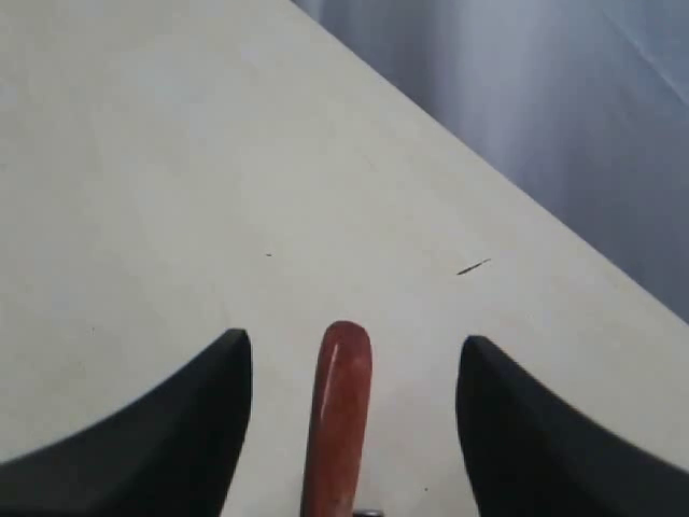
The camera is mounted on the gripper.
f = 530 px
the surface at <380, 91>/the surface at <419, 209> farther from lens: The surface at <380, 91>.
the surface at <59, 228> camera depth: 28.0 centimeters.
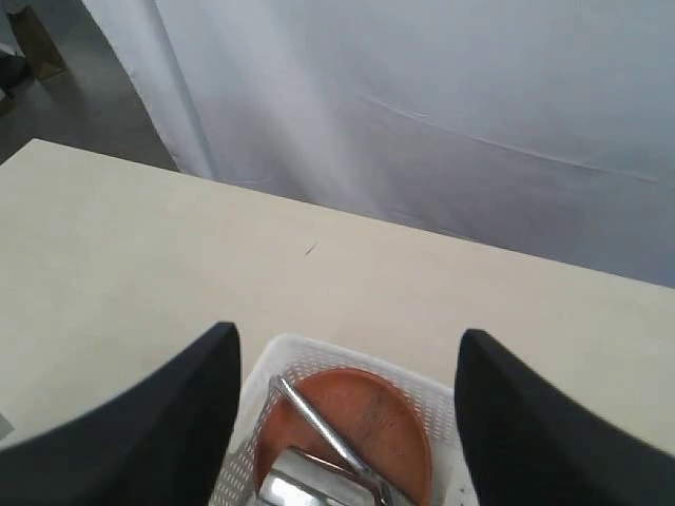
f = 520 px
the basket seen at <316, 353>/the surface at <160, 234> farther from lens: The surface at <160, 234>.
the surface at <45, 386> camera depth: 56.4 centimeters.
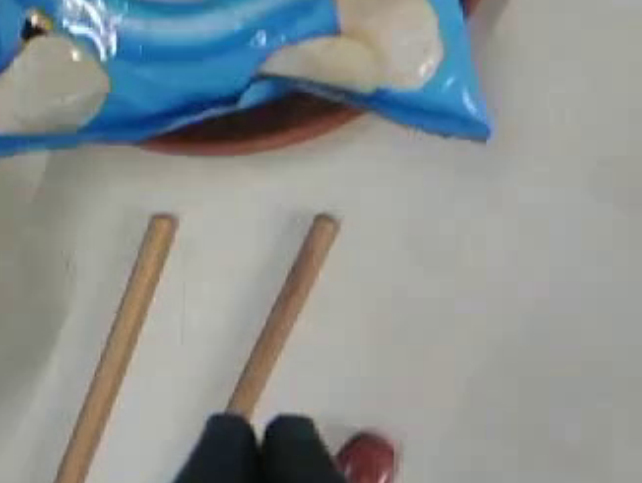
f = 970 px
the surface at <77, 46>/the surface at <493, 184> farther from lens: The surface at <493, 184>.
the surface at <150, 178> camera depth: 26.5 centimeters.
